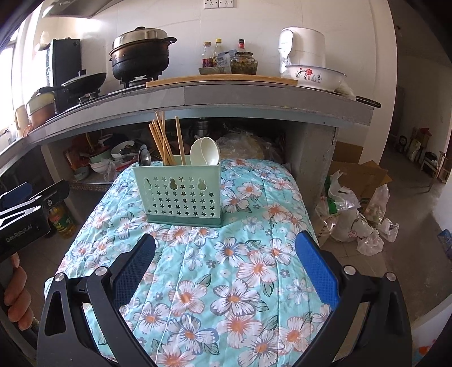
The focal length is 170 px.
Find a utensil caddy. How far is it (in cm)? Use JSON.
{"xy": [178, 195], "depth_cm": 34.6}
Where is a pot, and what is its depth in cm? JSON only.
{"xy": [138, 52], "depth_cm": 47.9}
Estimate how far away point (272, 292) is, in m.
0.241
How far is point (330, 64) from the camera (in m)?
0.711
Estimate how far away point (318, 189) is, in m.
0.639
